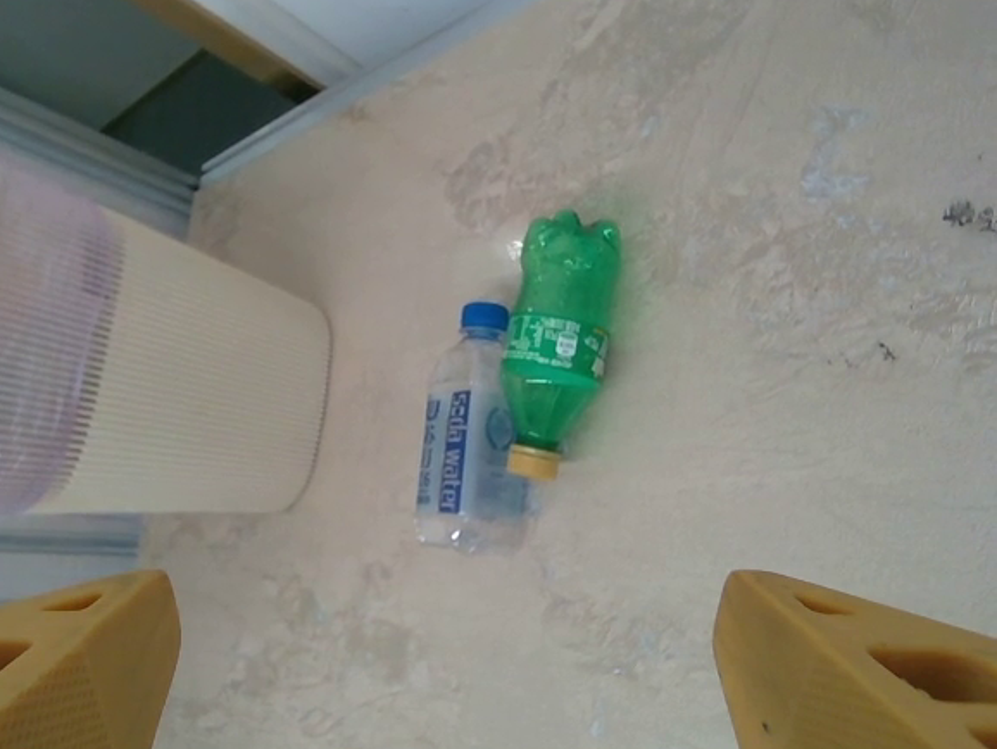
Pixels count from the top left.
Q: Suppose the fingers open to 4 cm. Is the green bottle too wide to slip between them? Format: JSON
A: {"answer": true}
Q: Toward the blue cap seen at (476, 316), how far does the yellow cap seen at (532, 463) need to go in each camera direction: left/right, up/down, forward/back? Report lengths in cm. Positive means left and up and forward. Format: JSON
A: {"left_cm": 2.9, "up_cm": 8.9, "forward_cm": 5.5}
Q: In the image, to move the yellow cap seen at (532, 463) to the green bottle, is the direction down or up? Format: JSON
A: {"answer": "up"}
